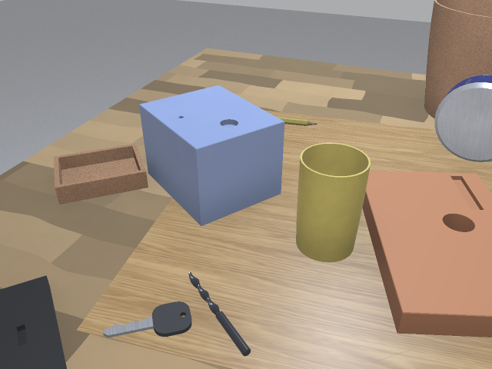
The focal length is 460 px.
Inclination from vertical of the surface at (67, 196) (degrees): 0°
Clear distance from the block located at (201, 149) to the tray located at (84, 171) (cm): 0.5 cm
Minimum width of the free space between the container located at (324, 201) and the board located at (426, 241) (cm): 1.5 cm
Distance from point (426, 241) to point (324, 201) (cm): 8.8 cm
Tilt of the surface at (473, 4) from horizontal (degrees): 86°
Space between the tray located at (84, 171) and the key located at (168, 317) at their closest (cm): 15.3 cm
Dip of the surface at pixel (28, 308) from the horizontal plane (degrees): 0°
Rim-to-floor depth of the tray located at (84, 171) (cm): 1.4 cm
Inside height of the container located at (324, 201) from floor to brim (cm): 7.3 cm
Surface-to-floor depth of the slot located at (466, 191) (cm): 0.4 cm
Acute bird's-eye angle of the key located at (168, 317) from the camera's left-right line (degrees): 15°
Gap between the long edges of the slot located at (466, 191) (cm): 1.1 cm
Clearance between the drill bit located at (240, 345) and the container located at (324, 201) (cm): 8.4 cm
